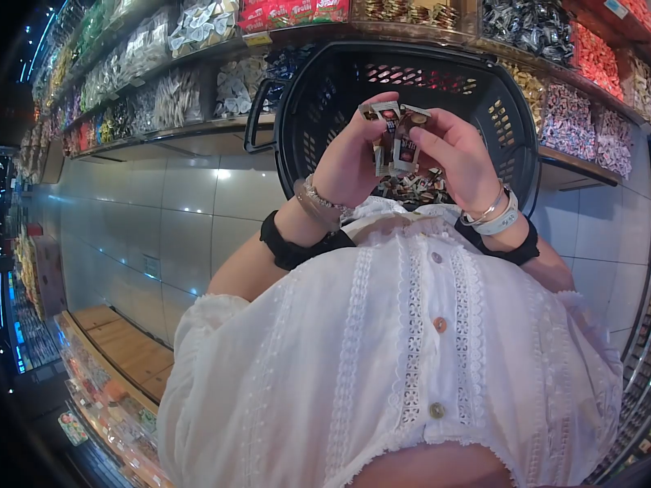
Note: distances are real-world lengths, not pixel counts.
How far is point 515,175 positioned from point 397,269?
410 millimetres

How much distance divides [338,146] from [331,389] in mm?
177

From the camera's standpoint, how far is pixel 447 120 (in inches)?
7.60

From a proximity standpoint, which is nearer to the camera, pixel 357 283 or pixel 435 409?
pixel 435 409

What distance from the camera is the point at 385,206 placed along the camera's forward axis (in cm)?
38.4

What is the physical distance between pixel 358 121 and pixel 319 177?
0.196 feet

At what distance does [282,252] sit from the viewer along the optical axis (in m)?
0.258

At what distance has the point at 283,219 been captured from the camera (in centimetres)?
25.0

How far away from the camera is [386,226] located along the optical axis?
0.922 ft

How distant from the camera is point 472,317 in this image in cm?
15.0

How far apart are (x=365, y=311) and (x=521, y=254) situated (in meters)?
0.181

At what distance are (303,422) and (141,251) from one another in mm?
2607

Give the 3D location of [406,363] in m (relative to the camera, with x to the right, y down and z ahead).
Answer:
(0.049, 0.077, 0.140)

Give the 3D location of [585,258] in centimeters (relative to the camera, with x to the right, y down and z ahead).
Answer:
(186.9, 15.1, 107.0)

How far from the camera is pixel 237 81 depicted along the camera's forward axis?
30.84 inches

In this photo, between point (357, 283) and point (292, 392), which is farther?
point (357, 283)

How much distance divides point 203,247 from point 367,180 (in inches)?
67.58

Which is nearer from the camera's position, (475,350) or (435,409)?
(435,409)

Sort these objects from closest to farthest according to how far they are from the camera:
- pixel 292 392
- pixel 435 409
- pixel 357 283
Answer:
pixel 435 409 → pixel 292 392 → pixel 357 283

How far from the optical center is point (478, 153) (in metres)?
0.175

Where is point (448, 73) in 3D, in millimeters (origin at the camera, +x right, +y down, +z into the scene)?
(258, -371, 402)

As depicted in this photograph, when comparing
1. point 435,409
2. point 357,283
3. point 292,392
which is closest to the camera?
point 435,409

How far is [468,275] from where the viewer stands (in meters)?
0.173
